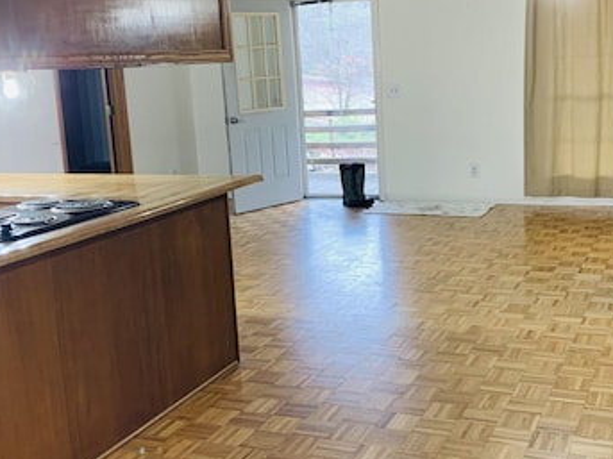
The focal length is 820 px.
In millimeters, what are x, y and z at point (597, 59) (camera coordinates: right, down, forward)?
(2265, -1320, 6255)

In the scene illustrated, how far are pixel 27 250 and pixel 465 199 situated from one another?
5.13m

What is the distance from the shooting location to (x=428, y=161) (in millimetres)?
7167

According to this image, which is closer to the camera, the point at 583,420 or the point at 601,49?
the point at 583,420

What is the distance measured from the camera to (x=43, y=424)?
2.62 meters

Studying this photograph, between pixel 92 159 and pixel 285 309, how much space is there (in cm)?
351

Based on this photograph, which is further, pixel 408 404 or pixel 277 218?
pixel 277 218

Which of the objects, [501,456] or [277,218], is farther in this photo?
[277,218]

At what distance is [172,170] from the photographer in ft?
23.6

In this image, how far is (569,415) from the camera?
2.93m

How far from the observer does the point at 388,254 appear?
5451 mm

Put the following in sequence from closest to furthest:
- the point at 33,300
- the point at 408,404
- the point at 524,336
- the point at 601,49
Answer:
the point at 33,300
the point at 408,404
the point at 524,336
the point at 601,49

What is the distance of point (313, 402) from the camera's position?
3192 millimetres

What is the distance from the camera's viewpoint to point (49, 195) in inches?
132

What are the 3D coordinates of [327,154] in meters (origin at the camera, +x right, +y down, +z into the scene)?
(0.24, -0.82, 8.97)

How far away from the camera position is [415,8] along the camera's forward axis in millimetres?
6894

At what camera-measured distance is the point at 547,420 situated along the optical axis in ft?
9.52

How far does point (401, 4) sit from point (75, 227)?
193 inches

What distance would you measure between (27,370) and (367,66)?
6442mm

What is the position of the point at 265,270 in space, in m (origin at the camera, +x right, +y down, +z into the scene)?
(-0.26, 0.26, 5.23)

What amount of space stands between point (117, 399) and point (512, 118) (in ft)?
15.5

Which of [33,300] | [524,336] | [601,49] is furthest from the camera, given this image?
[601,49]

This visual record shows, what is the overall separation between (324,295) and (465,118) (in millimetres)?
2946
